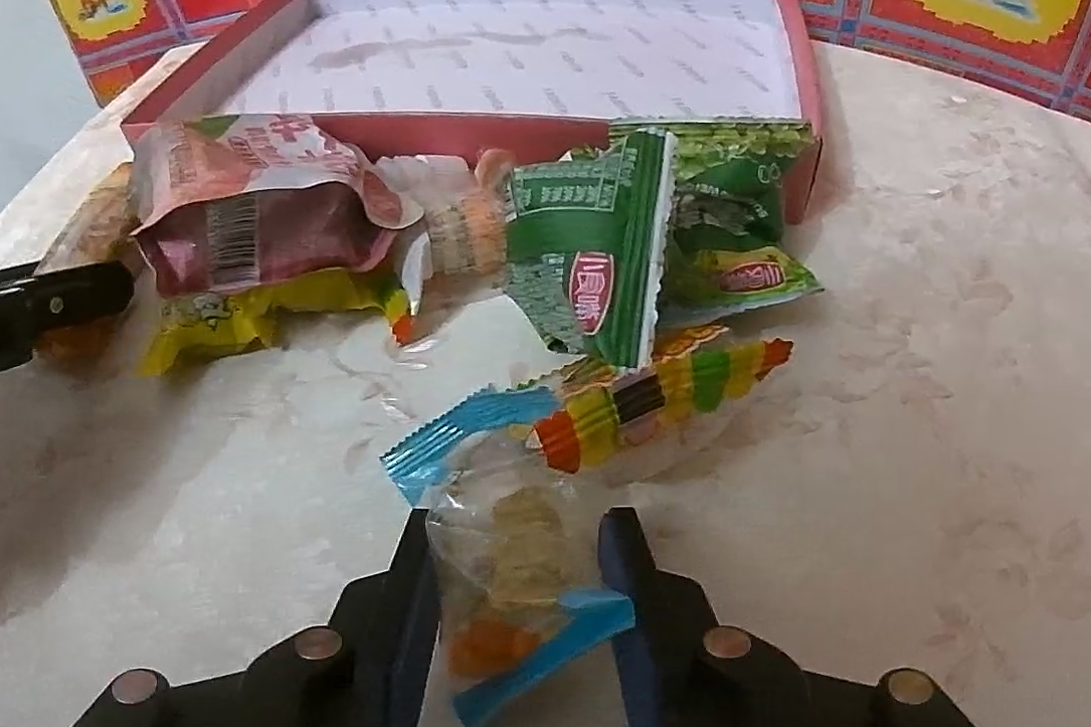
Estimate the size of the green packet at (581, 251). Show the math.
True span ≈ 4.1 cm
Edge pixels: (569, 350), (594, 155)
Apparent span = √((594 − 569)² + (350 − 155)²) = 197 px
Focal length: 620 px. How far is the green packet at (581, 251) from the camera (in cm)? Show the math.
Distance from the camera = focal length × true span / apparent span = 620 × 4.1 / 197 = 12.9 cm
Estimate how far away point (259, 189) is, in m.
0.128
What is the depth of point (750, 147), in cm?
14.6
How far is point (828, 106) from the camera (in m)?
0.227
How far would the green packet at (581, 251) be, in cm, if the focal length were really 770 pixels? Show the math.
Distance from the camera = focal length × true span / apparent span = 770 × 4.1 / 197 = 16.0 cm
